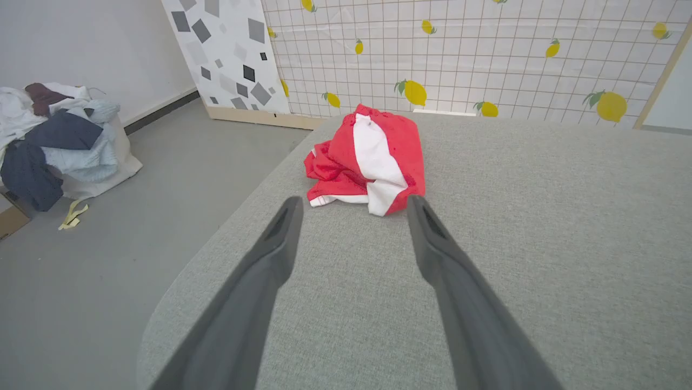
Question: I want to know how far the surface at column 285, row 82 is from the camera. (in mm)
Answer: The surface at column 285, row 82 sits about 1148 millimeters away.

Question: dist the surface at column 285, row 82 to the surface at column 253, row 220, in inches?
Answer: Around 37.9 inches.

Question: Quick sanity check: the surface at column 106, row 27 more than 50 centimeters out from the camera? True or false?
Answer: true

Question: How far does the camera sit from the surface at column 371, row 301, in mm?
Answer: 226 millimeters, roughly.

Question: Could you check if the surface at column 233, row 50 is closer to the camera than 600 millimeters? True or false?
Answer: false

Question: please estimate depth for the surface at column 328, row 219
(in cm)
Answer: 30.4 centimeters, roughly.

